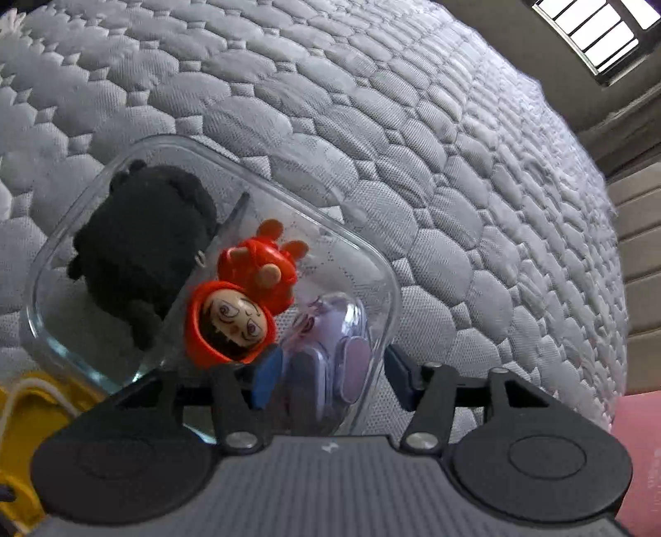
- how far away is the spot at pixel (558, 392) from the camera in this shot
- 300 mm.
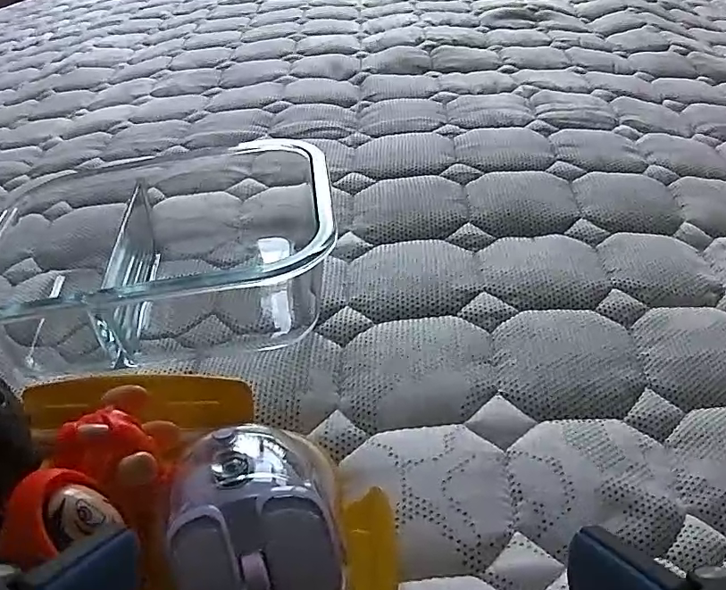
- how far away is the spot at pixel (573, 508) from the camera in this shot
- 237 mm.
